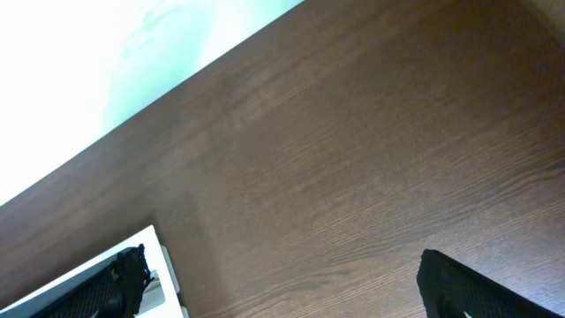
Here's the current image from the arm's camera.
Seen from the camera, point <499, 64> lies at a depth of 0.39 metres.
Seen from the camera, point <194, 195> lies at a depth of 0.49 metres.
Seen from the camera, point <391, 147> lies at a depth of 0.41 metres.
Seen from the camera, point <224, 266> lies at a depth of 0.45 metres.
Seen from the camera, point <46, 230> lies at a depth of 0.58 metres.
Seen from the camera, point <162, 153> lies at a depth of 0.53 metres.
